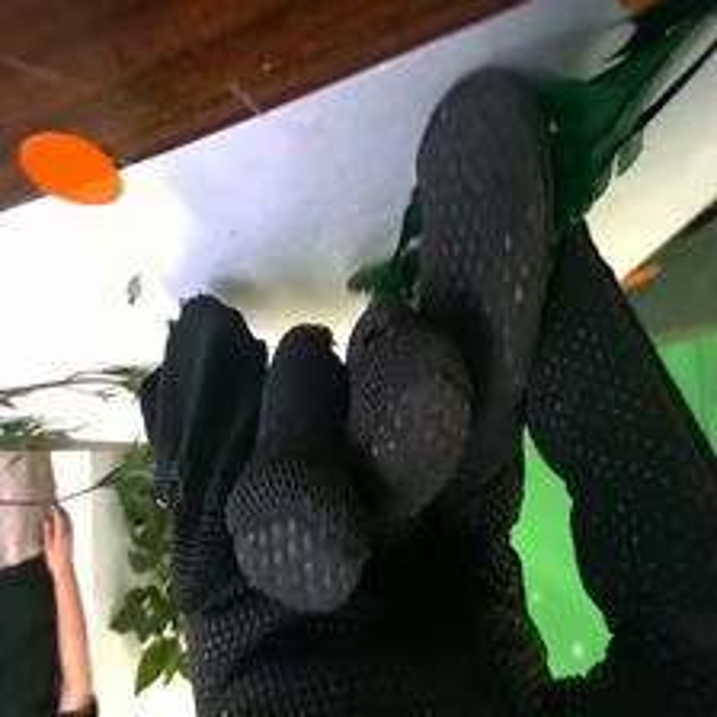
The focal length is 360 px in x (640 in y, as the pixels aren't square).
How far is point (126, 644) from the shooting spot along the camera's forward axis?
260.0cm

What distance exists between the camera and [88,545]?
2471mm

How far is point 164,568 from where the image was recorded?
271.3 cm

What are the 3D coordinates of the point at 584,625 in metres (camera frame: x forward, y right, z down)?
(1.196, 0.741, 0.506)

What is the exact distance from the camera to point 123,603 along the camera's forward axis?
260.3 cm

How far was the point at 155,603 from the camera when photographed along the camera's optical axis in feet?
8.890

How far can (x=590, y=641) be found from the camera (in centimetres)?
118.9

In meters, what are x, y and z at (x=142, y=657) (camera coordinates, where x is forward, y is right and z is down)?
(2.632, -1.613, 1.247)

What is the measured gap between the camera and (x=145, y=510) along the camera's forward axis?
270.0 centimetres

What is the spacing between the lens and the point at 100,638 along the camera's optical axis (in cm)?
249.2

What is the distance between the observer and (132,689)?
2.610 m
